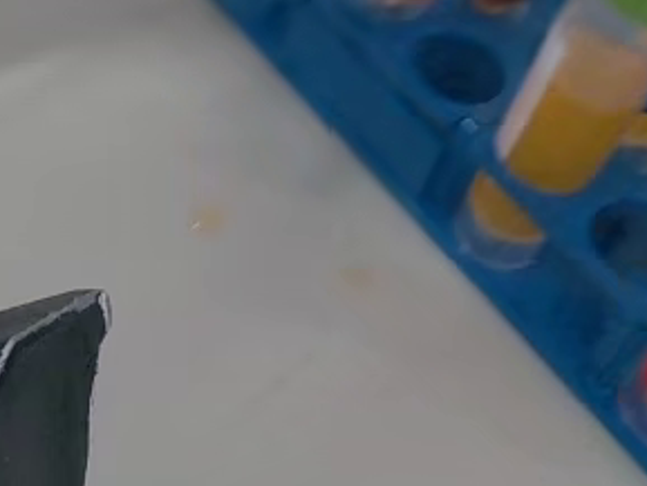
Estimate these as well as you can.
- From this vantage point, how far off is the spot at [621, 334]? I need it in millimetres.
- Approx. 230mm
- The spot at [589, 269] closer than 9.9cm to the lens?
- Nope
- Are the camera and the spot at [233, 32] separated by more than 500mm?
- Nope
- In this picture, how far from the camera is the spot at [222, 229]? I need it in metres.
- Approx. 0.258m
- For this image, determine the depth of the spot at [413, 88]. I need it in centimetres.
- Approx. 24.5cm
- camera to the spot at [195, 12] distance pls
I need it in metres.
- Approx. 0.297m
